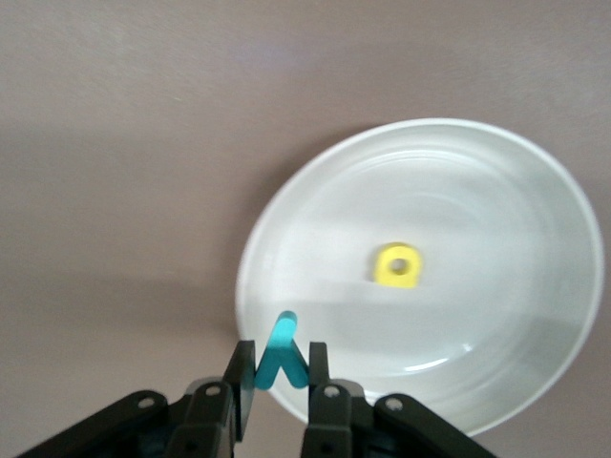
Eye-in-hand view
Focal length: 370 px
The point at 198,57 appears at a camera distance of 18.7cm.
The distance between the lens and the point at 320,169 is 18.3cm.
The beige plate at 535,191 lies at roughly 19.4cm from the camera.
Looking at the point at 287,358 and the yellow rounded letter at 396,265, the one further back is the yellow rounded letter at 396,265.
